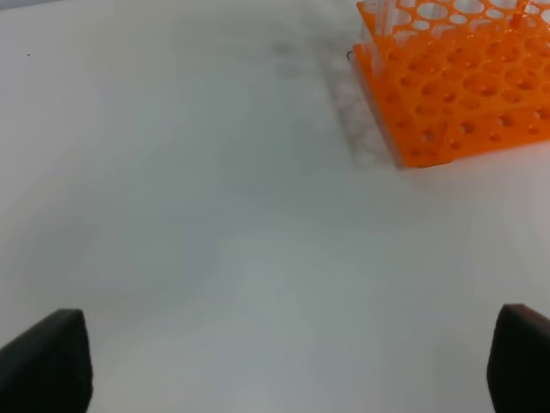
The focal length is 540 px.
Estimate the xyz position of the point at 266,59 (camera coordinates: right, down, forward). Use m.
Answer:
(-0.008, -0.145, 0.543)

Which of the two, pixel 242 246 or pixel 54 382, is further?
pixel 242 246

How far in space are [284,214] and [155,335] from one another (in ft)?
0.433

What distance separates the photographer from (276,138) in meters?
0.472

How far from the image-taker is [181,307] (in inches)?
14.52

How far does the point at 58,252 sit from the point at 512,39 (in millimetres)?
392

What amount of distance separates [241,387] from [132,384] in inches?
2.63

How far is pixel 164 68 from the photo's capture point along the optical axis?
53.5 centimetres

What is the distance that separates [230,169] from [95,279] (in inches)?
5.39

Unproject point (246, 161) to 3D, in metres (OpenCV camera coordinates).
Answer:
(-0.024, -0.037, 0.455)

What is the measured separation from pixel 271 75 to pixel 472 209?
228mm

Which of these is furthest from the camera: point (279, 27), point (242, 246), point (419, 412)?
point (279, 27)

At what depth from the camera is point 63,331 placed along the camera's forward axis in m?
0.109

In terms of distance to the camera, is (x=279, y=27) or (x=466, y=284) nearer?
(x=466, y=284)

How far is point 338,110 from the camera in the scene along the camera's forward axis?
493mm

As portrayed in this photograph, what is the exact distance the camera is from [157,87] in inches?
20.42

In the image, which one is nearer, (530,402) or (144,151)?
(530,402)

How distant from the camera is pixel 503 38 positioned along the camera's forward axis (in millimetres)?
448

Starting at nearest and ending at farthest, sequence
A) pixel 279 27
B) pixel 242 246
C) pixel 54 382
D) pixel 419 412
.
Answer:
pixel 54 382 → pixel 419 412 → pixel 242 246 → pixel 279 27

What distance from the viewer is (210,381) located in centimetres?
33.6

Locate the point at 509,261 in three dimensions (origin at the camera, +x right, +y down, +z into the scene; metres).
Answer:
(0.166, 0.039, 0.388)

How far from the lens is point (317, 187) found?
43.6cm

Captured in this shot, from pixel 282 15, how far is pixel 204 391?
410mm
